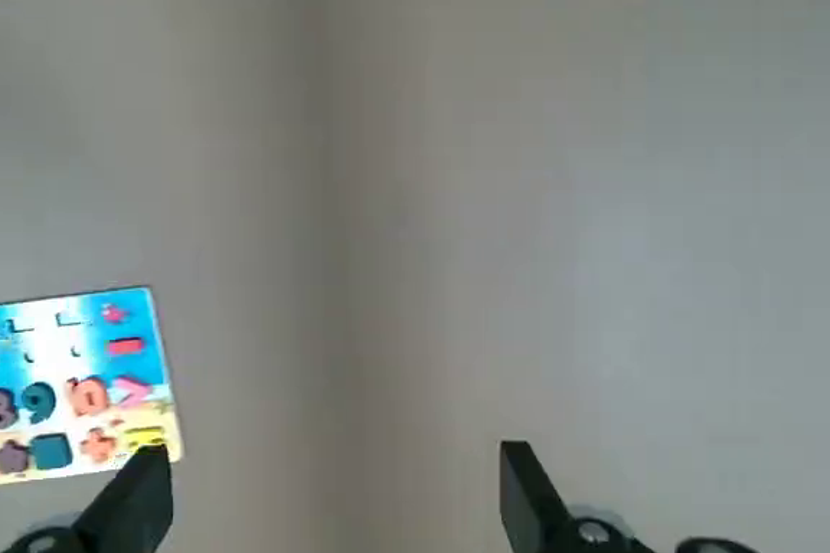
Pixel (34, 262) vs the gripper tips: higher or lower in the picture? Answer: In the picture, pixel (34, 262) appears higher than the gripper tips.
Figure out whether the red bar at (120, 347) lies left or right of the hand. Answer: Left, as far as I can tell.
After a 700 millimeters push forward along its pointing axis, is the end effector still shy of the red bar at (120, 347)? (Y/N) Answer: N
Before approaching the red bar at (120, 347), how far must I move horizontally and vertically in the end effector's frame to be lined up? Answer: It's 231 millimeters left and 81 millimeters down.
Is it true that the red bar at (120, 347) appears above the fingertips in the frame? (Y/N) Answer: Y.
